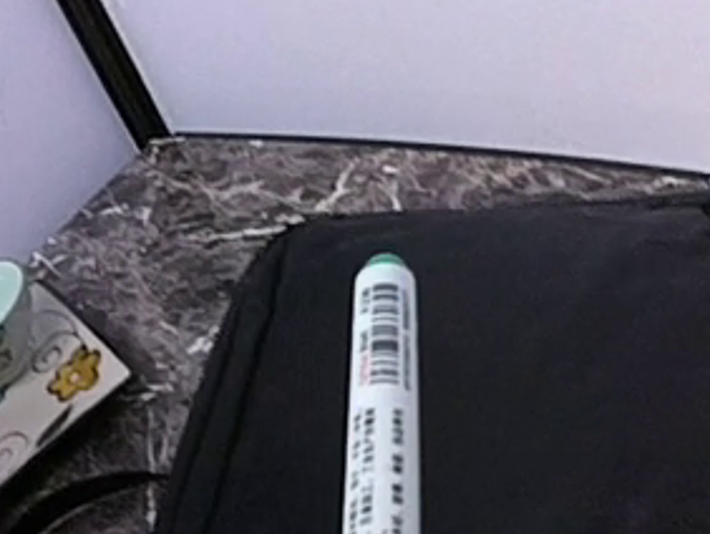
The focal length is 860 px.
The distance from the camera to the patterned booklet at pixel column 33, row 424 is 0.578 metres.
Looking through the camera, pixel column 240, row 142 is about 0.816 metres away.
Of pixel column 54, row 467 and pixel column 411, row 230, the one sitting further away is pixel column 54, row 467.
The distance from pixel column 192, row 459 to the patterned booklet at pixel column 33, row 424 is 0.247 metres.
